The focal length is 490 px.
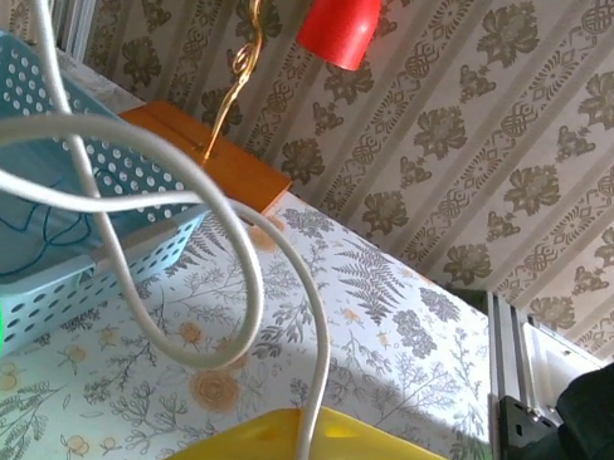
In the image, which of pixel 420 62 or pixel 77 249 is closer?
pixel 77 249

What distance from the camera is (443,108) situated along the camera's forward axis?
636 mm

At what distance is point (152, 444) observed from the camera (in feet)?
1.034

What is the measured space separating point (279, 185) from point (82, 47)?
0.389m

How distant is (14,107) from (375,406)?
1.518 feet

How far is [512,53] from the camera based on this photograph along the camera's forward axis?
1.934 ft

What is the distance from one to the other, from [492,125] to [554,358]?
1.048 ft

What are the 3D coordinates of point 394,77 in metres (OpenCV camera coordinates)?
(0.111, -0.194, 0.637)

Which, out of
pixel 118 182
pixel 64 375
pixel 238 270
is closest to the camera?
pixel 64 375

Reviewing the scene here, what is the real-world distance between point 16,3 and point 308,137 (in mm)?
422

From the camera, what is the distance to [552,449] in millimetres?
401

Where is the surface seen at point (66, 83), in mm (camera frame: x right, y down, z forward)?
(-227, -138, 459)

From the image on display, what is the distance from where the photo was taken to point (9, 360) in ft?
1.027

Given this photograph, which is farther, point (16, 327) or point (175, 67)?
point (175, 67)

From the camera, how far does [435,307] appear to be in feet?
2.029

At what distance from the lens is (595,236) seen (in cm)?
64.5

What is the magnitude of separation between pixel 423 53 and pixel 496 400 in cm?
41.7

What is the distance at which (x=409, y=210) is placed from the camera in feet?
2.307

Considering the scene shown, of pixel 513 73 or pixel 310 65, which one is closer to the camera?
pixel 513 73

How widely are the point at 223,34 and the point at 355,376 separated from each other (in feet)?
1.607

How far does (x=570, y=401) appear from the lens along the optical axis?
1.274ft

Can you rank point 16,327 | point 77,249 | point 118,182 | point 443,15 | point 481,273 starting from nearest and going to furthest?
point 16,327 < point 77,249 < point 118,182 < point 443,15 < point 481,273

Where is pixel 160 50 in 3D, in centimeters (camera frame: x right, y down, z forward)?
(-21.3, -25.9, 71.5)
